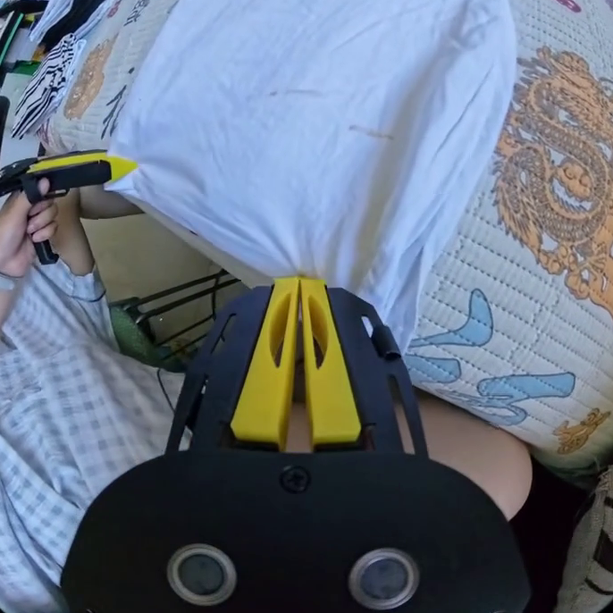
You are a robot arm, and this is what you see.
**Question:** Estimate, in the real 3D scene, the distance from the spot at (305,172) to the spot at (335,208).
**Answer:** ~2.7cm

**Question:** Give me the range from the camera to the spot at (124,408).
**Answer:** ~18.0cm

**Question:** If I'm looking through this camera, how far away is the spot at (335,208)?
**Answer:** ~13.0cm

**Question:** What is the Euclidean distance between the spot at (256,404) and the spot at (240,88)?
**Answer:** ~17.7cm

**Question:** For this image, is the spot at (240,88) less than 20cm away from the camera? (yes/no)
**Answer:** yes

**Question:** Find the depth of the spot at (305,172).
**Answer:** ~12.8cm

**Question:** Need the camera-distance difference: the spot at (119,462) minus the spot at (416,136).
**Answer:** ~4.6cm

